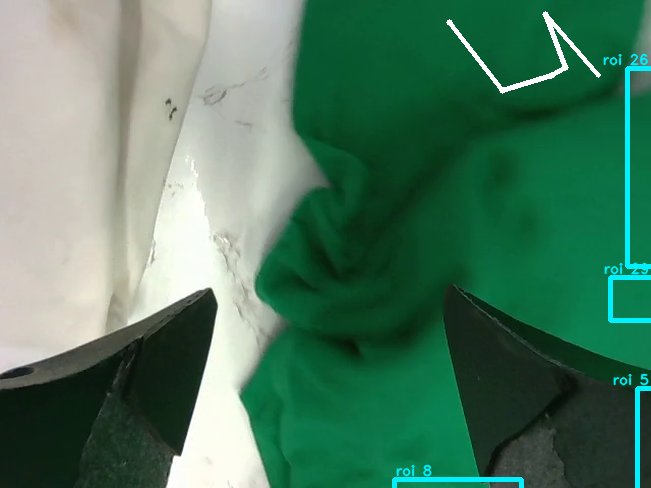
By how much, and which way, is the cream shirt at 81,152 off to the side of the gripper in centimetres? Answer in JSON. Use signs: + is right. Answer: {"right_cm": -10.5}
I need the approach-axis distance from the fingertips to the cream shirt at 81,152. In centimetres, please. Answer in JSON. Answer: {"result_cm": 5.8}
